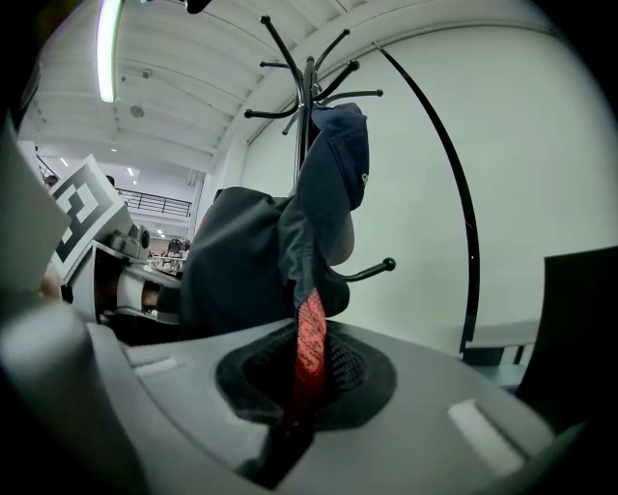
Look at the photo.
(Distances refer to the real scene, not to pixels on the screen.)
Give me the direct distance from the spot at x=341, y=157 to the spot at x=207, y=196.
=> 286.8 cm
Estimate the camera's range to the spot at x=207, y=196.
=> 218.0 cm
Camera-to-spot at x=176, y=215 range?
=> 525.3 cm
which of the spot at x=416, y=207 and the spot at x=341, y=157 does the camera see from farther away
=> the spot at x=416, y=207
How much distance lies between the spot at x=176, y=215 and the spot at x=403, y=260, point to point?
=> 824.5 cm
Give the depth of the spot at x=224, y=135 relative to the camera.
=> 162.5 cm
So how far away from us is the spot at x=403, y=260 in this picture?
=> 42.9 cm
